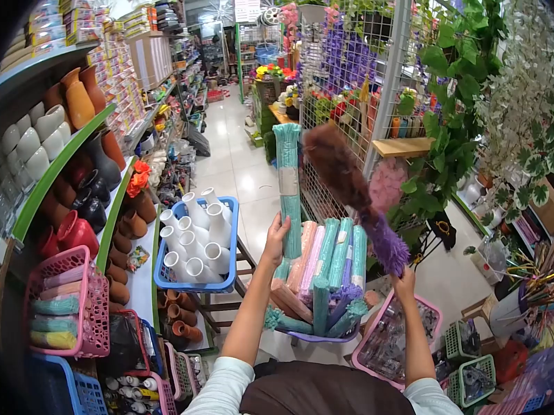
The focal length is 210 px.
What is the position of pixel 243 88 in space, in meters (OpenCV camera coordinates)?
(-0.671, -2.250, 3.554)

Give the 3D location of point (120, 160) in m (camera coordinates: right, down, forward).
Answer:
(-0.831, -0.246, 0.882)

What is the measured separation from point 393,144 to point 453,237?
5.135 feet

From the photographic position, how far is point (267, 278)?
1.451 feet

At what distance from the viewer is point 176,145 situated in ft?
6.723

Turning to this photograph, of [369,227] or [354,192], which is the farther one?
[369,227]

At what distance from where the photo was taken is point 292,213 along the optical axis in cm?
46.2

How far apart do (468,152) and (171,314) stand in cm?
174.0

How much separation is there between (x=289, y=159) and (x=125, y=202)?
101.2cm

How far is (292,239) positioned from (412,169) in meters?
0.582

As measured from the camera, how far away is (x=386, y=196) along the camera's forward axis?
0.783 m

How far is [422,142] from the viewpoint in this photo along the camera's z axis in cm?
63.5

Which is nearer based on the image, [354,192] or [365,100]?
[354,192]

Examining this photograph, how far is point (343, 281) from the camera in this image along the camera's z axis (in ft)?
2.118

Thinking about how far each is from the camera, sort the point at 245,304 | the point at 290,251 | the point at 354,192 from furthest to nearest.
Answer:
1. the point at 290,251
2. the point at 245,304
3. the point at 354,192

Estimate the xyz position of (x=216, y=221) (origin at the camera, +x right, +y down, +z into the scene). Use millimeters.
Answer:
(-225, 52, 764)

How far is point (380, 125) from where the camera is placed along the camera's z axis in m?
0.629

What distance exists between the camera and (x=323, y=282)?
0.573 metres

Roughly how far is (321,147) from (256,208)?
1.965 meters

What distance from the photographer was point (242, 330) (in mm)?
386

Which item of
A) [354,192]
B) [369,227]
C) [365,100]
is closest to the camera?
[354,192]

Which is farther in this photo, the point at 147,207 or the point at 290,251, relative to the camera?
the point at 147,207

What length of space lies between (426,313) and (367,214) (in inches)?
29.50
